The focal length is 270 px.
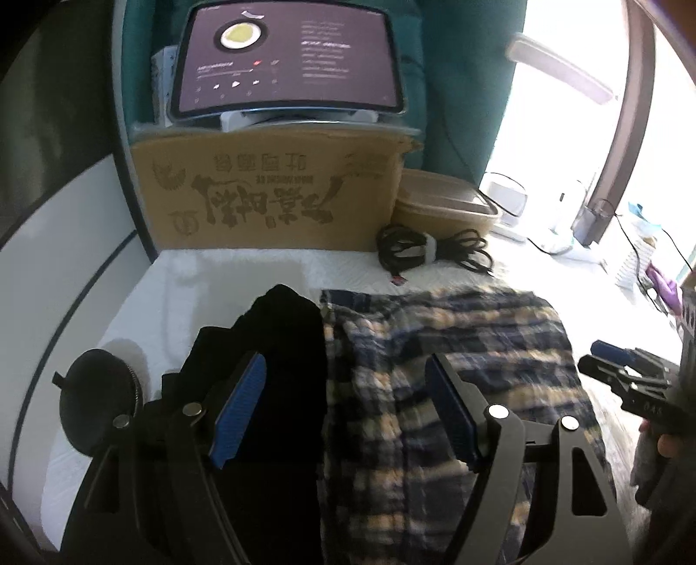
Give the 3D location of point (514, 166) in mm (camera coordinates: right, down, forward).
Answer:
(315, -228, 392)

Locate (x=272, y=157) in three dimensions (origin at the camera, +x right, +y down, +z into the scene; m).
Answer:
(-0.064, -0.114, 0.209)

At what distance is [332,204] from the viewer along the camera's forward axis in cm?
25.0

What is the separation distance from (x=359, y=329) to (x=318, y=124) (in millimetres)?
173

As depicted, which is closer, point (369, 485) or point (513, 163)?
point (369, 485)

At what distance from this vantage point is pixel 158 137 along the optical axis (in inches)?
6.82

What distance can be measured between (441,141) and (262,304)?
323mm

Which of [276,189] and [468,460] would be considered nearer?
[468,460]

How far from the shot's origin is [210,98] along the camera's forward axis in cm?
18.0

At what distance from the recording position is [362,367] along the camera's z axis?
0.124m

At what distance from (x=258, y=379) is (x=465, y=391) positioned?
83mm

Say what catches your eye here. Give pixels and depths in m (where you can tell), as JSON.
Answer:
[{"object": "cardboard box", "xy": [270, 191], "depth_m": 0.233}, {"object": "tablet", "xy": [287, 57]}]

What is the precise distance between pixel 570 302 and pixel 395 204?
28.5cm

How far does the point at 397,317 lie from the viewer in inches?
5.80

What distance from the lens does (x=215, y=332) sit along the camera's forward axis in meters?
0.188

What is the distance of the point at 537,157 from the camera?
0.374 meters

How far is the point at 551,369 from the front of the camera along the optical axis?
6.37 inches

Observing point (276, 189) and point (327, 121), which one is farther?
point (276, 189)
